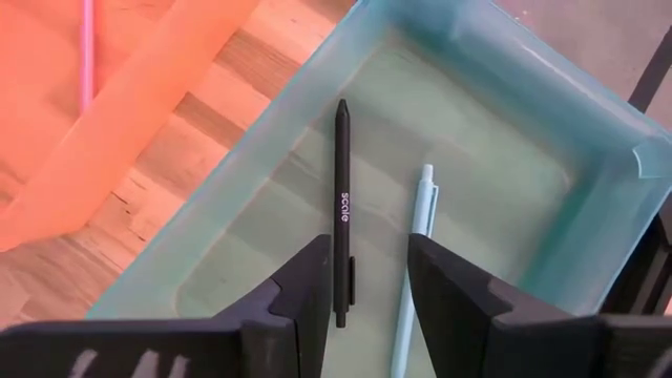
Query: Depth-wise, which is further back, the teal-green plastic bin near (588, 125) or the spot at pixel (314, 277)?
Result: The teal-green plastic bin near (588, 125), it's more distant.
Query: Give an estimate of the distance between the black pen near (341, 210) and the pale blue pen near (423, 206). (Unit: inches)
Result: About 2.1 in, straight-line.
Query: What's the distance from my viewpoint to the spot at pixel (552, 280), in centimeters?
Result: Approximately 21.2 cm.
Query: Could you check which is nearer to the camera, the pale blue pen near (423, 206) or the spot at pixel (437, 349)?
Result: The spot at pixel (437, 349) is in front.
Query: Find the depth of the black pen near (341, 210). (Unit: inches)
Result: Approximately 8.7 in.
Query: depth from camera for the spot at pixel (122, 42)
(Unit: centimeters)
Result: Roughly 23.1 cm from the viewpoint.
